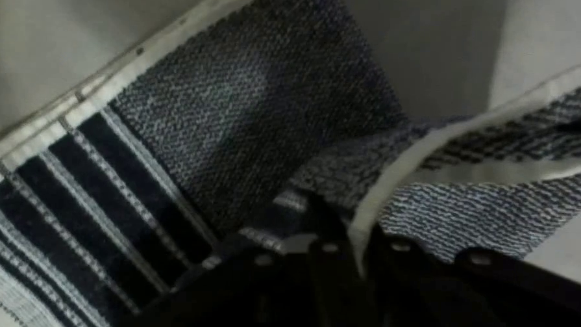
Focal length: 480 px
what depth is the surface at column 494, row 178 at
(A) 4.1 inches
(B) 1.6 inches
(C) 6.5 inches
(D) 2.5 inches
(C) 6.5 inches
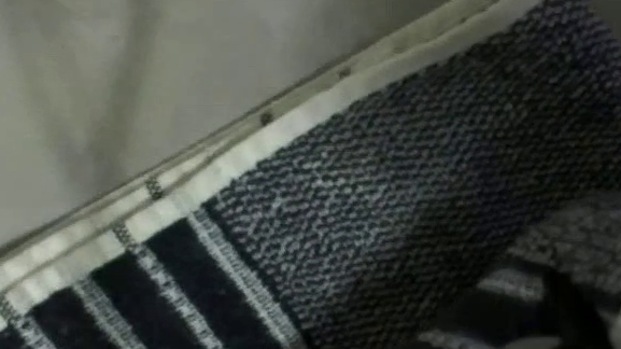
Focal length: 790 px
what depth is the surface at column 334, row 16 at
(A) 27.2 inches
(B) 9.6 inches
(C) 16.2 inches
(B) 9.6 inches
